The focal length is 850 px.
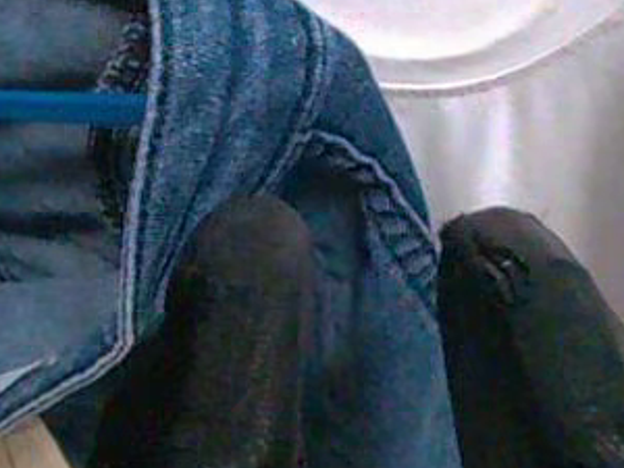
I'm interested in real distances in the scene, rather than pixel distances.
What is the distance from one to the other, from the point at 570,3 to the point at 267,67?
163mm

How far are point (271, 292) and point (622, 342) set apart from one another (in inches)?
1.21

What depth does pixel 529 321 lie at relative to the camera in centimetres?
7.3

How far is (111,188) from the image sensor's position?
23.6cm

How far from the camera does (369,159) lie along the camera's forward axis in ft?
0.58

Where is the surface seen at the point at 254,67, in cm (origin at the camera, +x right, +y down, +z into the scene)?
(-1.0, -3.0, 15.1)

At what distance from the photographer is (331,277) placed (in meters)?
0.21

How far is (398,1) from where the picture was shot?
299 mm

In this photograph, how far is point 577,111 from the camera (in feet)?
1.00

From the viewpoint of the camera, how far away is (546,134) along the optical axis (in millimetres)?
315

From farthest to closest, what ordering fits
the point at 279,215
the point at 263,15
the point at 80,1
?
the point at 80,1 → the point at 263,15 → the point at 279,215

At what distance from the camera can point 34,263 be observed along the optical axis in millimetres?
292

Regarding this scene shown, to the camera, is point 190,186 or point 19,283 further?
point 19,283

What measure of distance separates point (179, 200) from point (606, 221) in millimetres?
229

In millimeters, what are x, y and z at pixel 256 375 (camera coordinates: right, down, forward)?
(-4, 11, 69)

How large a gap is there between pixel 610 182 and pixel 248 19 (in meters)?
0.21

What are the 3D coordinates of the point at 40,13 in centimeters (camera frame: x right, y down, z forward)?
(-6.1, -5.0, 18.8)

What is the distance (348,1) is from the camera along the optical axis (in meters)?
0.30

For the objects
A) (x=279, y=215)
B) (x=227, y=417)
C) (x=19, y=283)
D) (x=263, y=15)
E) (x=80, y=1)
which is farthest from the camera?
(x=19, y=283)

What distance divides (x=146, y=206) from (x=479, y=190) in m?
0.20

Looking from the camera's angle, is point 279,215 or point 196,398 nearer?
point 196,398

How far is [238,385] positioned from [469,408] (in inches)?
1.01
